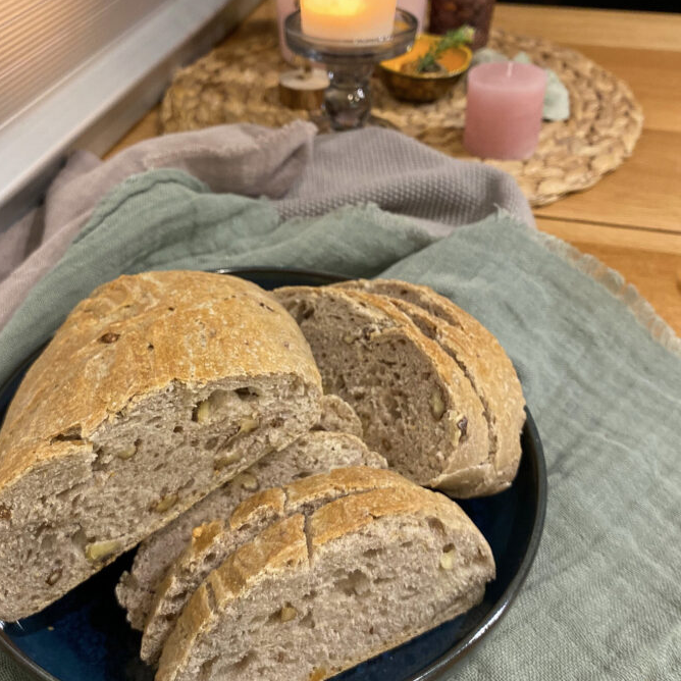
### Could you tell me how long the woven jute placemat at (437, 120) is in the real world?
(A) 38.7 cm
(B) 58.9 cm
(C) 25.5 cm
(A)

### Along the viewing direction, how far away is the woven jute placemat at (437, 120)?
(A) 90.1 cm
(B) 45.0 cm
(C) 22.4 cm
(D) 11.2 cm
(A)

